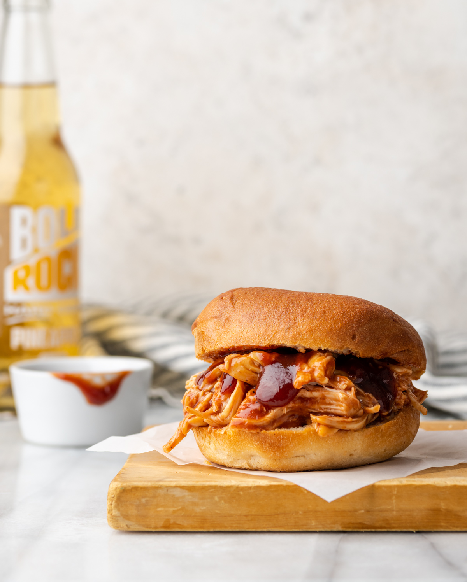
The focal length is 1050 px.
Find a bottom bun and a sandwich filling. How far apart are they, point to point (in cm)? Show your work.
Bottom bun: pixel (308, 444), depth ≈ 44.9 cm
Sandwich filling: pixel (294, 391), depth ≈ 45.6 cm
Offset across the image ≈ 2.3 cm
Depth offset = 45.6 − 44.9 = 0.7 cm
Straight-line distance = √(offset across the image² + depth offset²) = √(2.3² + 0.7²) = 2.4 cm
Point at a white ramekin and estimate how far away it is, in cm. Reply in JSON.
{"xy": [69, 403], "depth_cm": 57.3}
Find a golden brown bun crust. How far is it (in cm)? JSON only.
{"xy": [305, 325], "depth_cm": 45.1}
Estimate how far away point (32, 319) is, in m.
0.666
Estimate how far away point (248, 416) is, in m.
0.455
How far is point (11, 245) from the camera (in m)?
0.665
